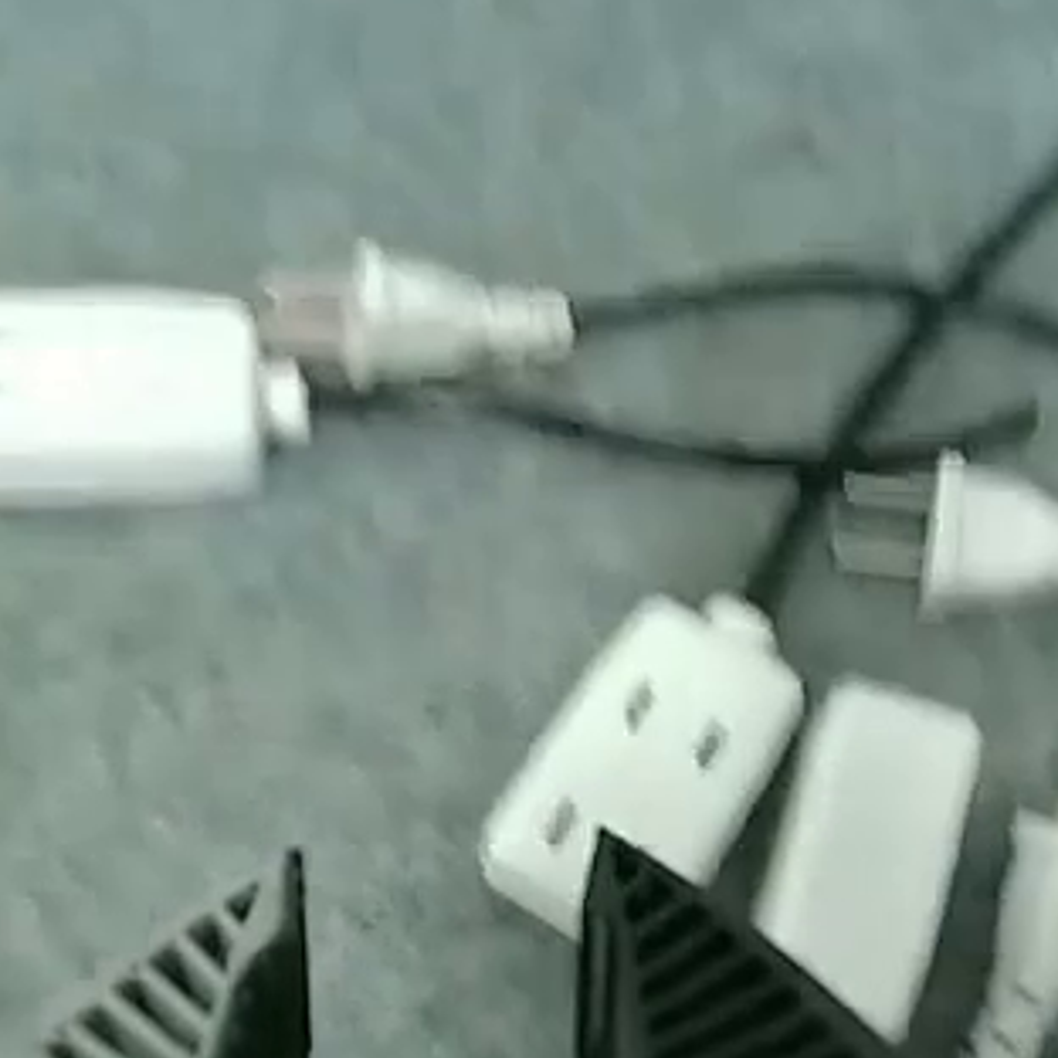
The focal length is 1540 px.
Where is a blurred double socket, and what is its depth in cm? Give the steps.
Location: (645, 757)
Edges: (548, 923), (757, 610)
Size in pixels = sqrt((757 - 548)^2 + (923 - 610)^2) = 376 px
Physical size ≈ 5.2 cm
Distance = focal length * physical size / size in pixels = 1540 * 5.2 / 376 = 21.3 cm
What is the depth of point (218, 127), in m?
0.258
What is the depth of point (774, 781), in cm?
22.0
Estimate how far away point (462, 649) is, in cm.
22.3
